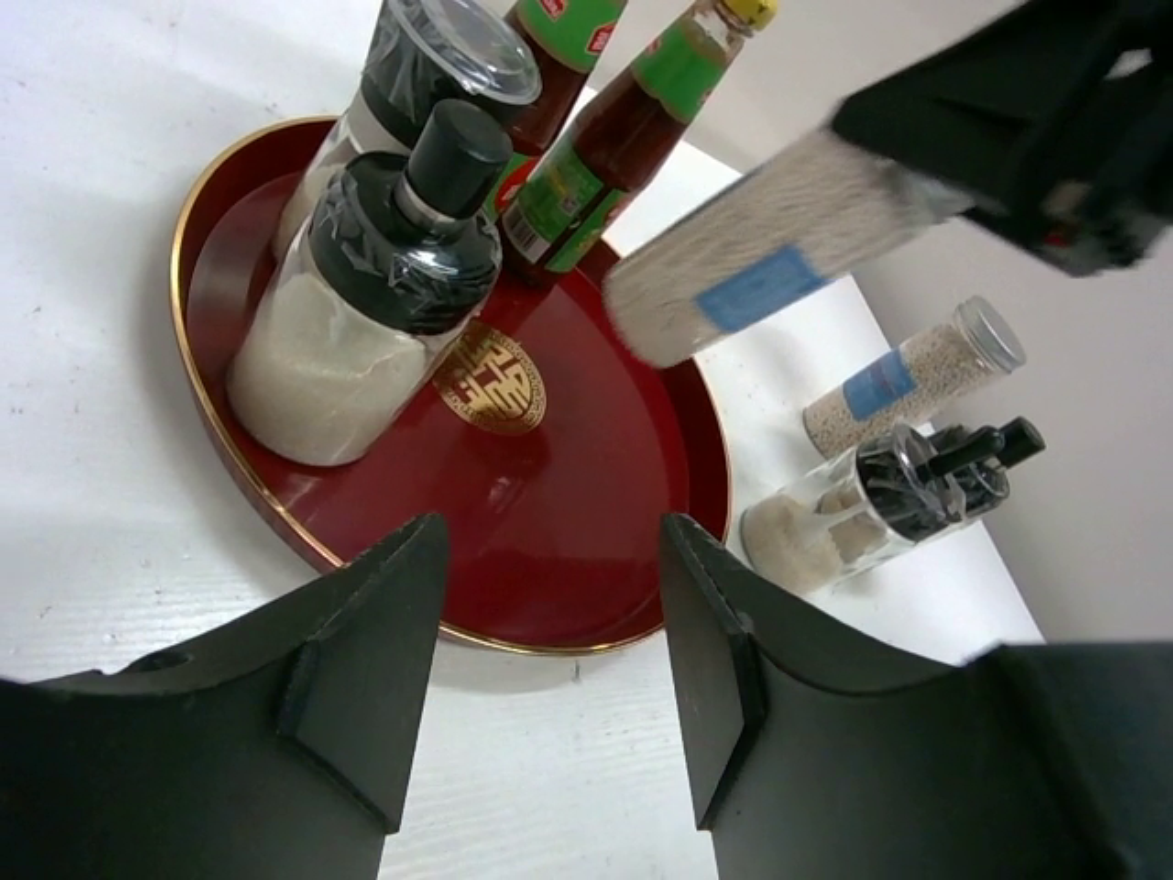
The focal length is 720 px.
- Looking at this photo, what's the depth of the dark lid seen at (459, 160)?
- Roughly 196 mm.
- what is distance of the tray seen at (552, 448) to the camera
- Roughly 369 mm.
- What width must the gripper clear to close on the dark lid seen at (459, 160)?
- Roughly 23 mm.
